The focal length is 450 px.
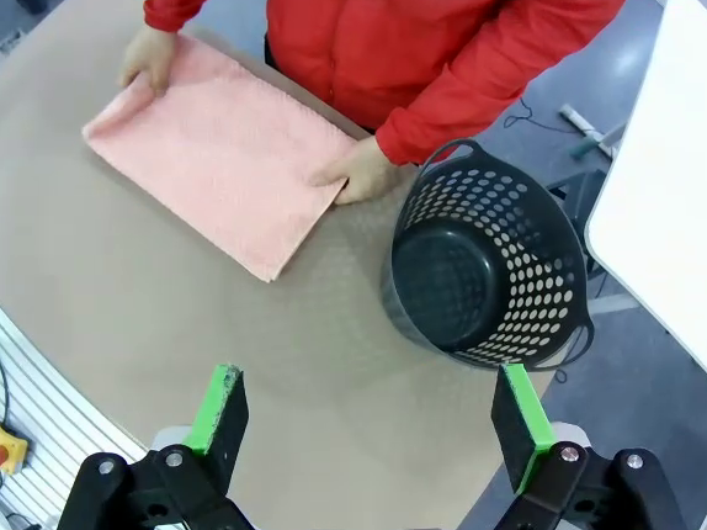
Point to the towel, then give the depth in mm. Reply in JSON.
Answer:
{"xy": [216, 152], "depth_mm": 657}

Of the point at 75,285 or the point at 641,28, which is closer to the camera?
the point at 75,285

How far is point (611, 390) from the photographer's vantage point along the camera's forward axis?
5.388 ft

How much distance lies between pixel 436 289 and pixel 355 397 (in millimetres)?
202

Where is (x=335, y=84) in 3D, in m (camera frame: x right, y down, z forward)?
(-0.028, -0.282, 0.657)

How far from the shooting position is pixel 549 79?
1.964 meters

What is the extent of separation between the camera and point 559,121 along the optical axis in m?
1.917

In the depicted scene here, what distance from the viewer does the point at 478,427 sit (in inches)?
25.33

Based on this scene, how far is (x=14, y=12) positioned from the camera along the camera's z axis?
61.52 inches

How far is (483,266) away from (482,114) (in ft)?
0.842

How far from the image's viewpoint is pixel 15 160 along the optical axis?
0.614m

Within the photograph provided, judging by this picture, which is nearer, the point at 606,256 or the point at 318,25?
the point at 318,25

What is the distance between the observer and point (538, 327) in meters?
0.540

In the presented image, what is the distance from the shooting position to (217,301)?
2.051ft

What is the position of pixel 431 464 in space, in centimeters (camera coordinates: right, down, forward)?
(11.9, 30.2, 62.3)

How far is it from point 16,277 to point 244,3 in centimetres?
166.4

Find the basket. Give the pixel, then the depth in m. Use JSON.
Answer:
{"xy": [485, 266], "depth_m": 0.675}

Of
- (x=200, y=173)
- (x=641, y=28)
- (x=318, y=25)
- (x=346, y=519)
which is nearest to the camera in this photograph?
(x=318, y=25)

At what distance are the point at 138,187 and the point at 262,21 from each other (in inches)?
56.54
